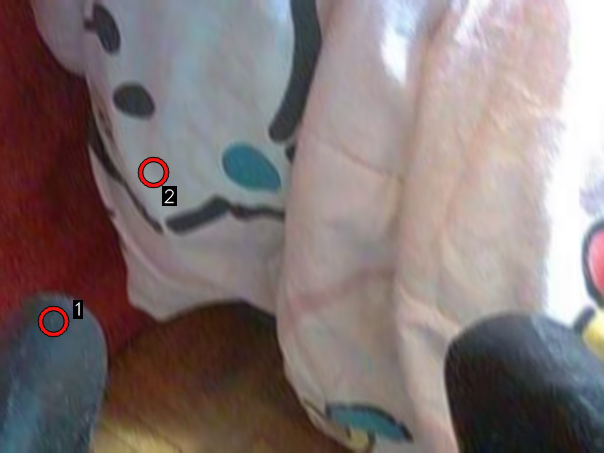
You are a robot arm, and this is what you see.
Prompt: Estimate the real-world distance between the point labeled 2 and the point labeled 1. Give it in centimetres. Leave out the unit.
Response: 28.4

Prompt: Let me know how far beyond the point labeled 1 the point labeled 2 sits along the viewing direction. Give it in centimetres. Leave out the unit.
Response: 27.8

